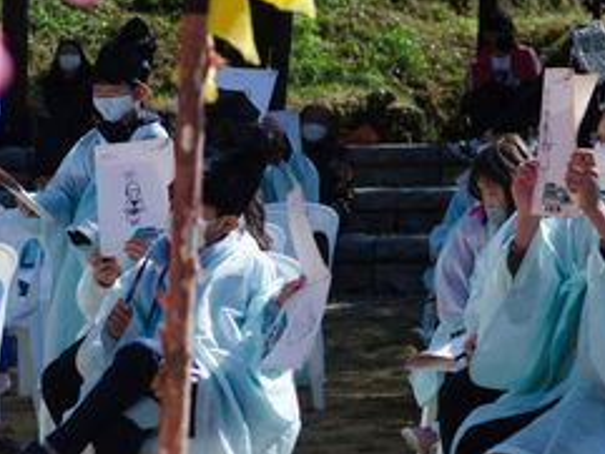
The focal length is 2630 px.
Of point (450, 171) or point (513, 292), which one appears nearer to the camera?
point (513, 292)

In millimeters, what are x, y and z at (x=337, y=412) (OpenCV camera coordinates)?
(154, 819, 11639)

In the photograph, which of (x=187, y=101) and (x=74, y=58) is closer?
(x=187, y=101)

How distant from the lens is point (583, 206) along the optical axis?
6.29 m

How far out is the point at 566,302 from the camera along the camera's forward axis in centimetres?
671

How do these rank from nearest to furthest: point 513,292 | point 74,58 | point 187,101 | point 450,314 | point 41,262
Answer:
point 187,101 < point 513,292 < point 450,314 < point 41,262 < point 74,58

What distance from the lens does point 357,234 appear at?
1654 cm

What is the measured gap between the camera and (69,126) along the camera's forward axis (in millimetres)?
13341

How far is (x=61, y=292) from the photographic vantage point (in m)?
9.87

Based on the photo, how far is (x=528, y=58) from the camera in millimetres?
17746

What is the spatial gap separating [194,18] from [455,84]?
1817 centimetres

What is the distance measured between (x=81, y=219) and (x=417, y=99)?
485 inches

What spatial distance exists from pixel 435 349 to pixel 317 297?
0.37 metres

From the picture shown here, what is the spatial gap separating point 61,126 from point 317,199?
4.97 ft

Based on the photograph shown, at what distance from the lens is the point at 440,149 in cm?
1757

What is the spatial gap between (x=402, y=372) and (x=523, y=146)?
4.42 meters

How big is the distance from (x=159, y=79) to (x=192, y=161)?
17.0m

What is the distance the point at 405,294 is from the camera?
52.8ft

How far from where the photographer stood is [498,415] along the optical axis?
6658 millimetres

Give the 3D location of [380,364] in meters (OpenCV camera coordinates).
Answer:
(0.39, 0.69, 13.16)

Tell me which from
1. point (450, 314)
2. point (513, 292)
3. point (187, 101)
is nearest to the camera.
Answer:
point (187, 101)

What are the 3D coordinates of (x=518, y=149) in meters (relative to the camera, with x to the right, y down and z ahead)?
(0.69, -0.25, 8.42)

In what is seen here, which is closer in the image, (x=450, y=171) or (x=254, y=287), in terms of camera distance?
(x=254, y=287)
